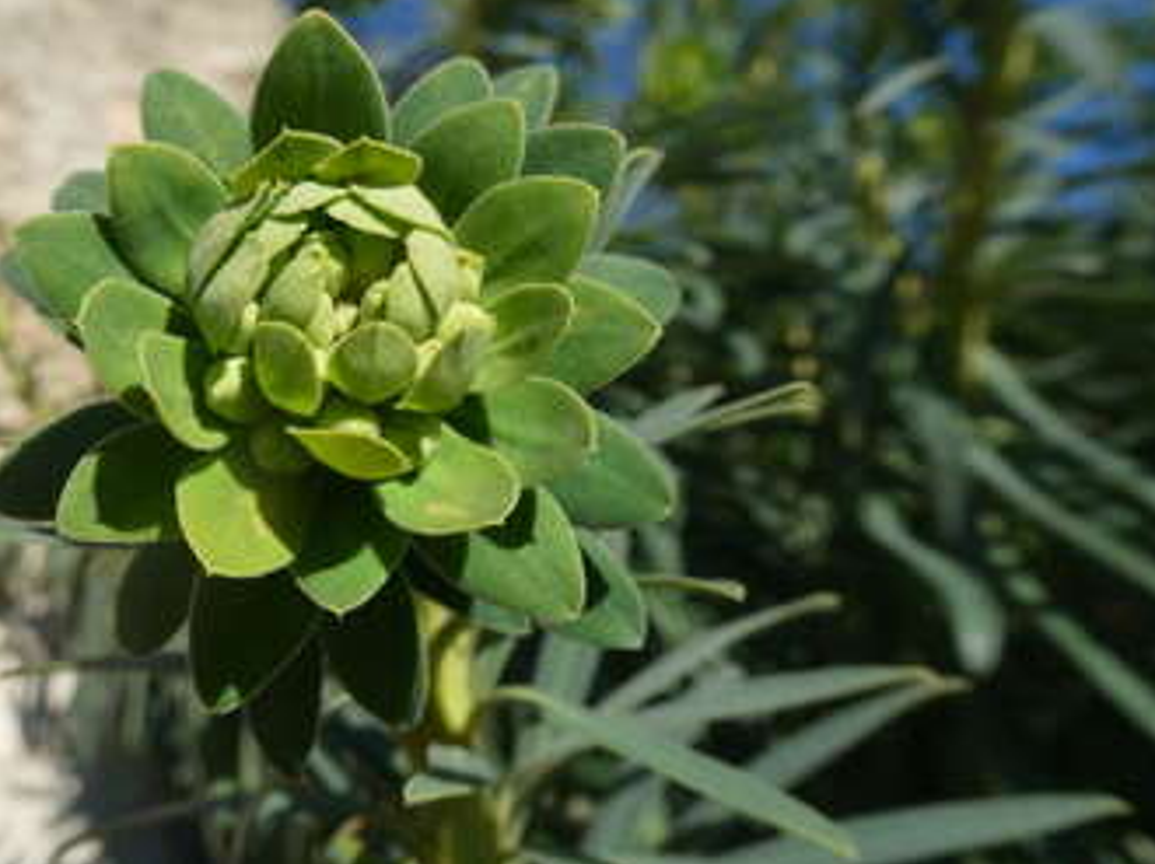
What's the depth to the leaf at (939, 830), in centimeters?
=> 21.0 cm
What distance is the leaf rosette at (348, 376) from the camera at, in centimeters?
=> 14.6 cm
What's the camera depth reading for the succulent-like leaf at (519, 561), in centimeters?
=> 14.7 cm
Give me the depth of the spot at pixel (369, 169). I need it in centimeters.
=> 15.5 cm
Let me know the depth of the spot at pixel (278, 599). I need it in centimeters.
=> 15.3 cm
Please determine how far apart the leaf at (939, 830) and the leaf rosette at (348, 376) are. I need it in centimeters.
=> 11.7 cm
